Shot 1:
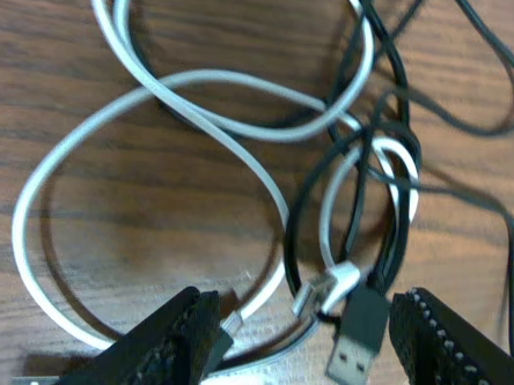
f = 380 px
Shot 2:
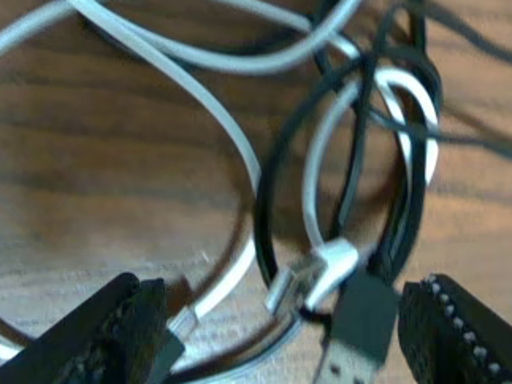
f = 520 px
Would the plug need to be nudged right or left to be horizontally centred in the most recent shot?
left
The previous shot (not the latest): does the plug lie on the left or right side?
right
